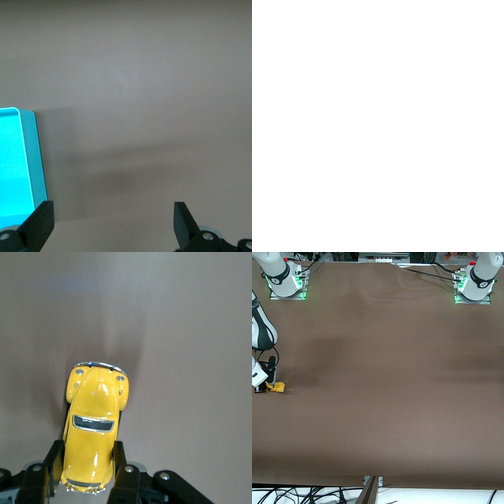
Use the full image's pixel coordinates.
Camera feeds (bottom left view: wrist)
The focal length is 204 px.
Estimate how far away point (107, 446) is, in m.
0.140
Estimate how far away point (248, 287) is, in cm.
15.7
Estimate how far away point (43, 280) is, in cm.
14.7
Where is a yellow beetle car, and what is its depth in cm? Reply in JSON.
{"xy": [93, 427], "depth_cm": 13.9}
